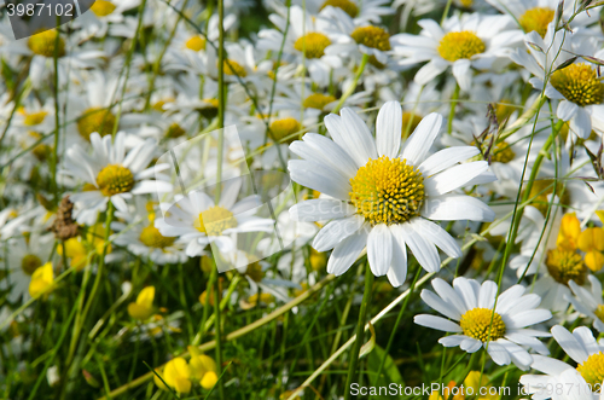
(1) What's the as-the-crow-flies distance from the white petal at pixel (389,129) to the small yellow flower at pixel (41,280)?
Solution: around 4.8 inches
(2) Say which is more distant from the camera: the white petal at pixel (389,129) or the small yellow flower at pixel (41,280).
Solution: the small yellow flower
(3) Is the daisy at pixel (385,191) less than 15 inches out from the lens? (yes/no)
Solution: yes
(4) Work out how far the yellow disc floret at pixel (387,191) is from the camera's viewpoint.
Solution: around 6.3 inches
